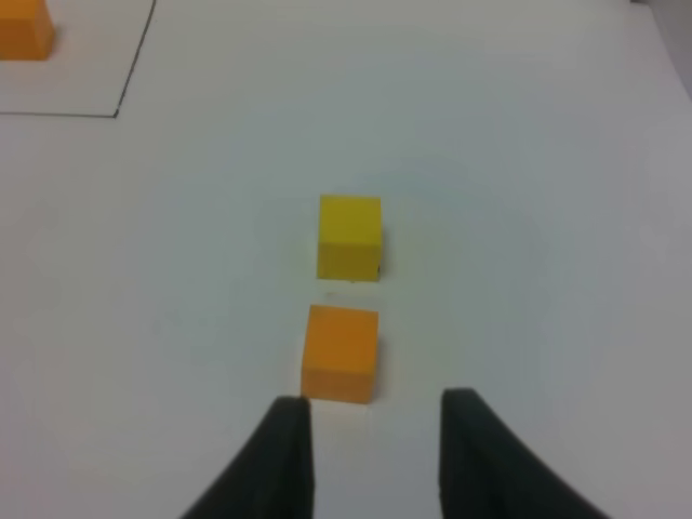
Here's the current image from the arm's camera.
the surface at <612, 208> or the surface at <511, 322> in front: the surface at <511, 322>
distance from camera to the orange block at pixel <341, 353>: 36 cm
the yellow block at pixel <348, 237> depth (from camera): 41 cm
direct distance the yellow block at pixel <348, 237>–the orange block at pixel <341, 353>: 8 cm
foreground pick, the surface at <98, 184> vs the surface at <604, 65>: the surface at <98, 184>
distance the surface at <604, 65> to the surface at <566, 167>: 15 cm
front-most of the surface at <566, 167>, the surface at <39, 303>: the surface at <39, 303>
